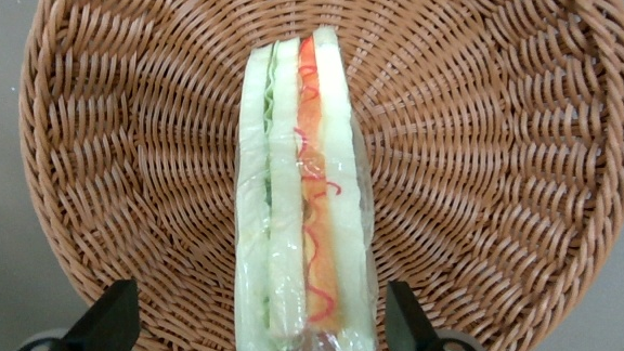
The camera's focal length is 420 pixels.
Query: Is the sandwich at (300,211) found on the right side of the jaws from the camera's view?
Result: Yes.
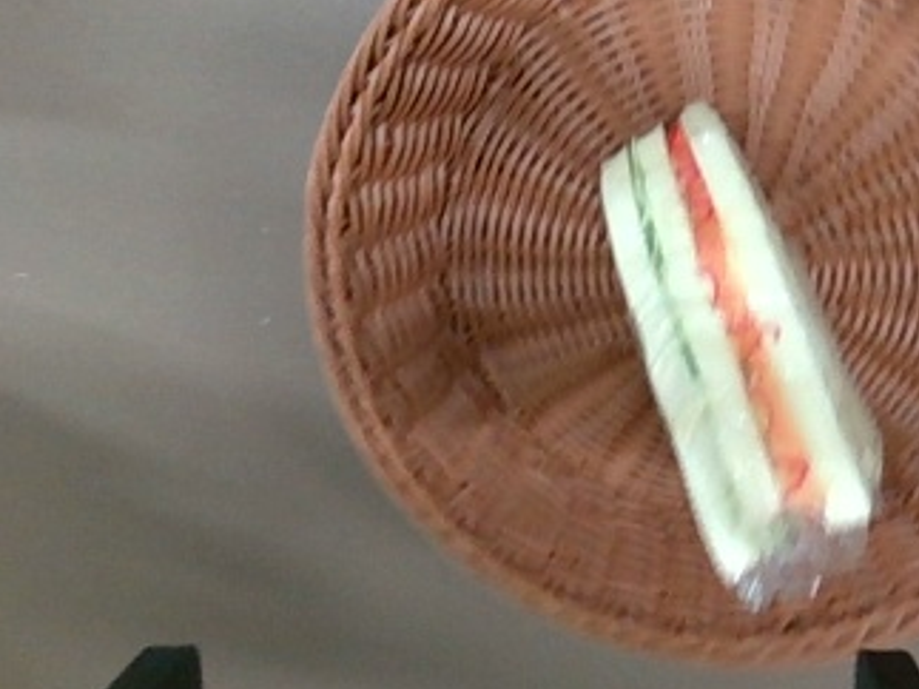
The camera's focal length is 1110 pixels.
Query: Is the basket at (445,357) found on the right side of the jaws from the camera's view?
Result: No.
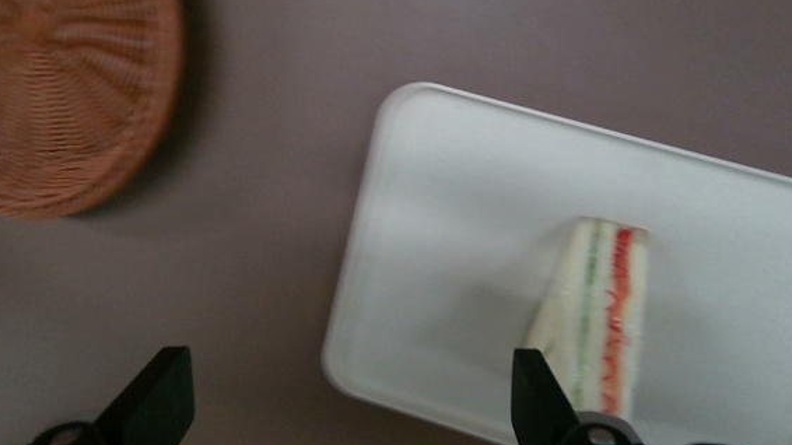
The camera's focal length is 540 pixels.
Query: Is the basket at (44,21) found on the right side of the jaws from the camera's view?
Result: No.
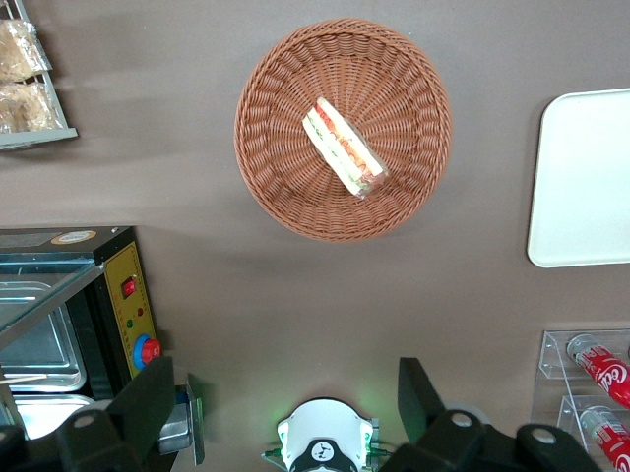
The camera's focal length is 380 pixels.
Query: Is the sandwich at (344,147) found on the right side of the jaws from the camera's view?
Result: Yes.
